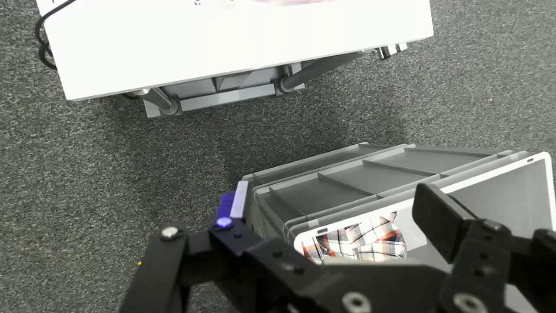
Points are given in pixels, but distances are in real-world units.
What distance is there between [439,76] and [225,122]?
1.045m

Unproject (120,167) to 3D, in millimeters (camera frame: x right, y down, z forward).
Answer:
(-579, 42, 1121)

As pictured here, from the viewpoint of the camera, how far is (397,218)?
1087 millimetres

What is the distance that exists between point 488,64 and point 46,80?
193.7cm

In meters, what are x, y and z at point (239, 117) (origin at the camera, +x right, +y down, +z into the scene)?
(-0.139, -0.157, 1.213)

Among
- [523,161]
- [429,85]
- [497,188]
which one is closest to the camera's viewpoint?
[523,161]

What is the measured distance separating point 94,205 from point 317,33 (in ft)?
3.437

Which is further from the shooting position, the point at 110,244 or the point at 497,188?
the point at 110,244

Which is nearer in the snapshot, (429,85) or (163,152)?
(163,152)

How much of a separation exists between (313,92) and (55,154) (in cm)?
101.7

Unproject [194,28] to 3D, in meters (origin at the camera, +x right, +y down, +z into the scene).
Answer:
(-0.112, -0.182, 0.424)

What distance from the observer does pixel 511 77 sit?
1529mm

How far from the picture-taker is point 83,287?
3.681 feet

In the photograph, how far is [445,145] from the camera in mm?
1463

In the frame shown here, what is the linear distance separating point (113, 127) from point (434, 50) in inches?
56.94

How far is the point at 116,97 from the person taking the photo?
1102mm

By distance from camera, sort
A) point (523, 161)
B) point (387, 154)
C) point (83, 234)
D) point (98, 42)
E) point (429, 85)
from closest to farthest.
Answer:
point (98, 42), point (523, 161), point (387, 154), point (83, 234), point (429, 85)

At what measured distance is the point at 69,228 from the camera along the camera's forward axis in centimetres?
109.6

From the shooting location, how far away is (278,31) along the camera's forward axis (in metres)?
0.457

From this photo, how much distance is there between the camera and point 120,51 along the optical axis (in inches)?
15.84

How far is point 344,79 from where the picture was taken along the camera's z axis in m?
1.310

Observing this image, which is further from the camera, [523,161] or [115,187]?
[115,187]

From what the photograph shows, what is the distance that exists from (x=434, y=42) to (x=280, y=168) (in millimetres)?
955
